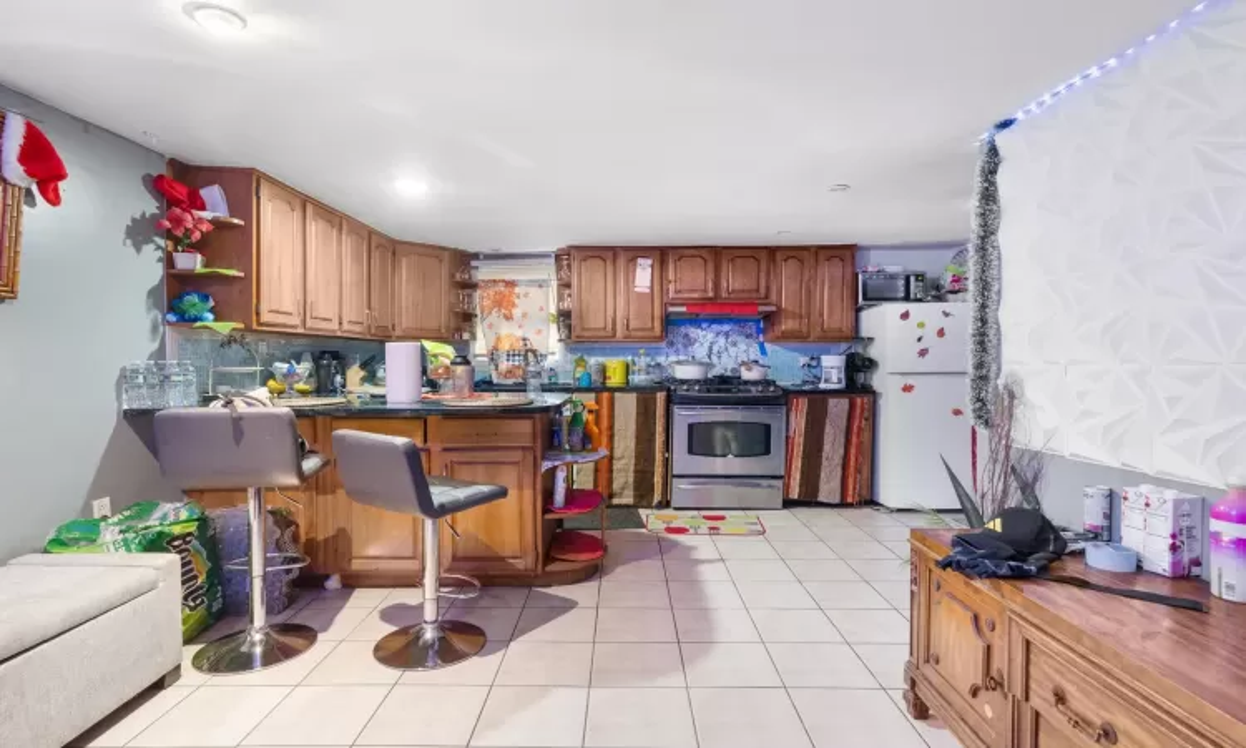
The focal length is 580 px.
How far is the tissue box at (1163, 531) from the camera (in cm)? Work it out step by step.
Edge pixels: (1163, 487), (1163, 576)
True size ~ 22.4 cm
Size in the image = 576 - 487 = 89 px
Depth = focal length * true size / size in the image = 580 * 22.4 / 89 = 146.0 cm
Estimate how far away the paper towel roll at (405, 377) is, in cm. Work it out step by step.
Edge pixels: (403, 341), (403, 404)
True size ~ 30.8 cm
Size in the image = 404 - 341 = 63 px
Depth = focal length * true size / size in the image = 580 * 30.8 / 63 = 283.6 cm
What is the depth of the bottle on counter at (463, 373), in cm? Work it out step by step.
Edge pixels: (461, 355), (463, 397)
True size ~ 22.4 cm
Size in the image = sqrt((463 - 461)**2 + (397 - 355)**2) = 42 px
Depth = focal length * true size / size in the image = 580 * 22.4 / 42 = 309.3 cm
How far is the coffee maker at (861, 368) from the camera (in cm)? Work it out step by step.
Edge pixels: (861, 351), (861, 389)
True size ~ 30.3 cm
Size in the image = 389 - 351 = 38 px
Depth = focal length * true size / size in the image = 580 * 30.3 / 38 = 462.5 cm
